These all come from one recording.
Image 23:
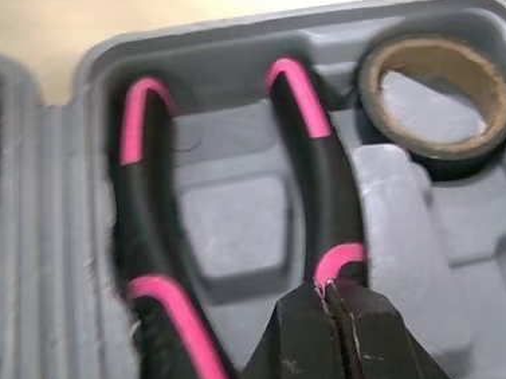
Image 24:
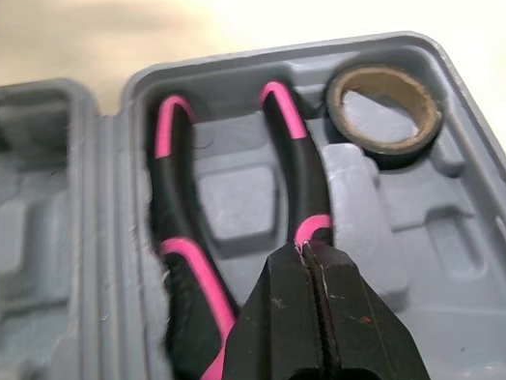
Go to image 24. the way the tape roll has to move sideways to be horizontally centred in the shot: left.
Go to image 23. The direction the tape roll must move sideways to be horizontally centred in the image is left.
